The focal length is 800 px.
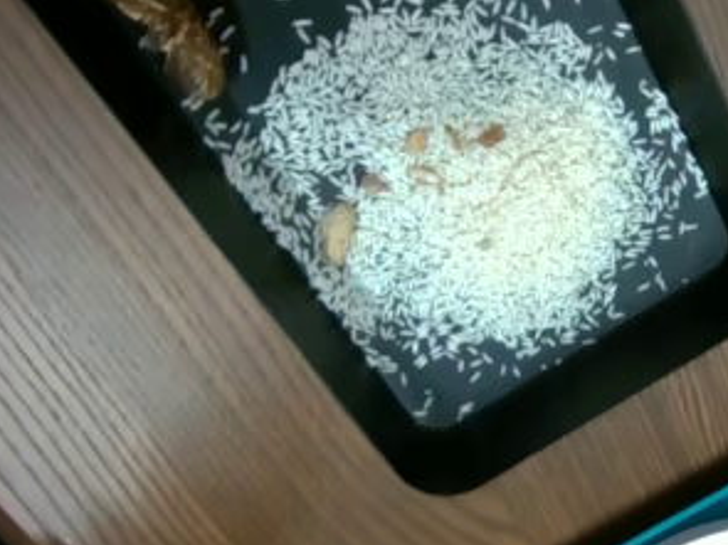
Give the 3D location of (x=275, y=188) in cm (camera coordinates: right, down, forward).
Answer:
(-3.3, -3.3, 33.1)

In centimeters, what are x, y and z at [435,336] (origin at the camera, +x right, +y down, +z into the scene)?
(3.2, 2.8, 35.2)

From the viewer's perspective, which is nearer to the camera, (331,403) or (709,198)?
(709,198)

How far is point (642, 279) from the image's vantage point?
343 millimetres

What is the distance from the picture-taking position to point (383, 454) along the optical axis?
0.362 m

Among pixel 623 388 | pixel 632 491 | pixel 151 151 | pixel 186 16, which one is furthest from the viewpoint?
pixel 632 491

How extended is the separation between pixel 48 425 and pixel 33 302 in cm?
5.6

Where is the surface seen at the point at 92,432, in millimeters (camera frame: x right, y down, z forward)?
(-115, 70, 367)

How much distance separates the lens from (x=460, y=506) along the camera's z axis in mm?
382

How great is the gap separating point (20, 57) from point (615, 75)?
0.728 ft

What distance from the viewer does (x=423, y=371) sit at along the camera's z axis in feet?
1.173

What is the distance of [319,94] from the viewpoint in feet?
1.048

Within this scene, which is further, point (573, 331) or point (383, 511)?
point (383, 511)

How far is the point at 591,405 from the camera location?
0.349 meters

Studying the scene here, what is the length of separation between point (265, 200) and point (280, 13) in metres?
0.071

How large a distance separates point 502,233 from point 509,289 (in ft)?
0.085

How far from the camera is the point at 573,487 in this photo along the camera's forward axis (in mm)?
379

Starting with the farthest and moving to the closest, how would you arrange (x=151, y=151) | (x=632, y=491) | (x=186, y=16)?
(x=632, y=491) → (x=151, y=151) → (x=186, y=16)

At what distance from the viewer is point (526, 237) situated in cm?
33.6

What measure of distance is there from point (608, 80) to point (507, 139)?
0.155 ft

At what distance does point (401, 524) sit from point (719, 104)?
0.788 ft

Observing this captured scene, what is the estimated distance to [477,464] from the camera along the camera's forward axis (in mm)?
361
